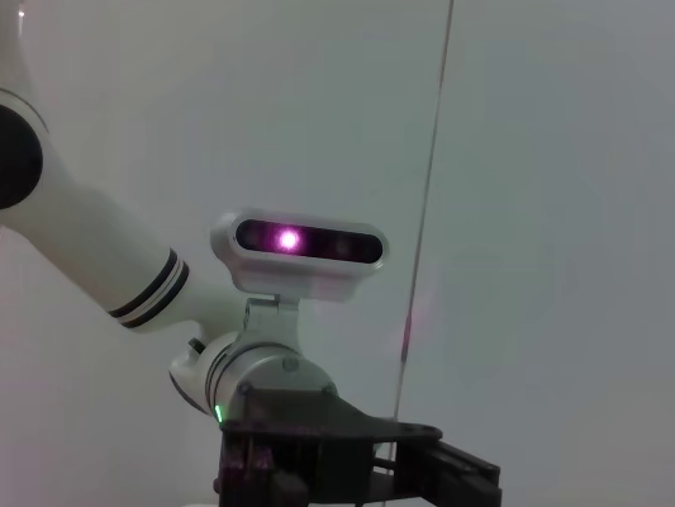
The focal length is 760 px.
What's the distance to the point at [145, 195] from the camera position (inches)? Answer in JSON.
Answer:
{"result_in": 28.4}
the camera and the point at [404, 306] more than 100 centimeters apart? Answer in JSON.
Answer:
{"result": false}
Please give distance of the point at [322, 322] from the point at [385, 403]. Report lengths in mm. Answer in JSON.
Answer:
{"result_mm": 102}
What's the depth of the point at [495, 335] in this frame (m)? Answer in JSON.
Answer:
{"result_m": 0.749}
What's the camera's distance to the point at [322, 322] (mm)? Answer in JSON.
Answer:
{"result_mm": 738}
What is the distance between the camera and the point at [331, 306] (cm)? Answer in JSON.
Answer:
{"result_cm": 73.8}
